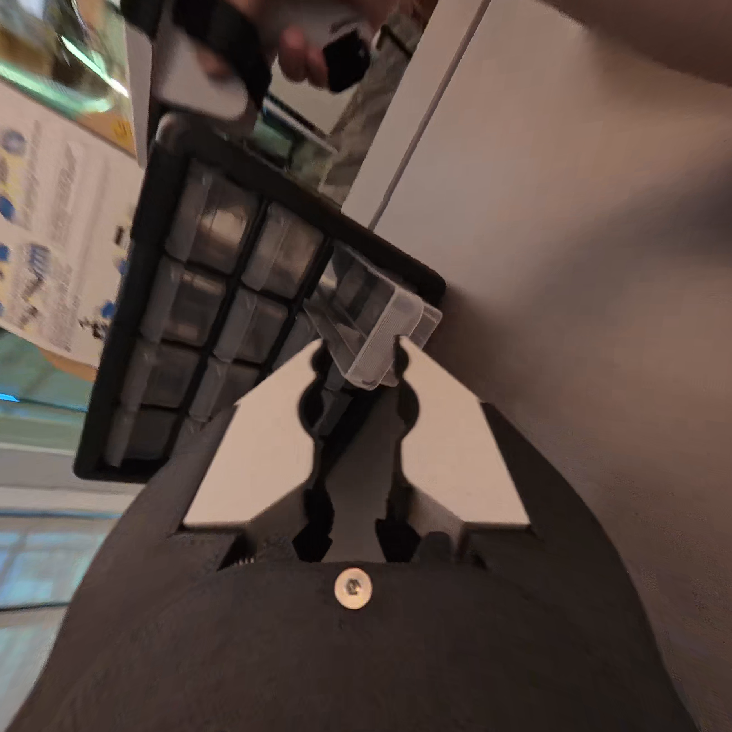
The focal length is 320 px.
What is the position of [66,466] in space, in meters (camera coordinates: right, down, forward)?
(-2.550, 0.857, 2.663)

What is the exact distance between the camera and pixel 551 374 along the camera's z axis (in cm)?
17.9

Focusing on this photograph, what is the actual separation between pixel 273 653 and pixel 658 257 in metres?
0.21

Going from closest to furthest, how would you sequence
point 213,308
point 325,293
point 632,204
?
point 632,204, point 213,308, point 325,293

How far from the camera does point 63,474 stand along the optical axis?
2677 millimetres

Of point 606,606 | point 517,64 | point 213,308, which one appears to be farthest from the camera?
point 517,64

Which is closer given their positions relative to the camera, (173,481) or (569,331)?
(173,481)

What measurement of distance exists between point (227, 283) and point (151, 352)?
0.07 metres

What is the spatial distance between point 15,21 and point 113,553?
443.1cm

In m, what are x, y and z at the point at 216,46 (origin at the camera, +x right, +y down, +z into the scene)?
(-0.077, -0.163, 0.162)

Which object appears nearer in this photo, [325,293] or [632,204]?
[632,204]

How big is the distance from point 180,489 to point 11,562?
3.60 meters

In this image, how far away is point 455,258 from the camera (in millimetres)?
275

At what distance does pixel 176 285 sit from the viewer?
19.5 cm

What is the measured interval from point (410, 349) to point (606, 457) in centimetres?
10.9

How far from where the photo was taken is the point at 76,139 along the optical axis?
352mm

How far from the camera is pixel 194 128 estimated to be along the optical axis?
161mm

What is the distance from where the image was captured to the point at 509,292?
21.9 cm

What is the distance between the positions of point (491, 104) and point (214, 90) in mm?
251

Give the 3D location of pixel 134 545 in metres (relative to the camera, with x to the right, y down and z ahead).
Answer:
(-0.044, 0.034, 0.059)

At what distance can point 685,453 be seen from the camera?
126 millimetres

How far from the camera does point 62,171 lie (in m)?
0.36

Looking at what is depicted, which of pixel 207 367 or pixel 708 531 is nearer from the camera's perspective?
pixel 708 531
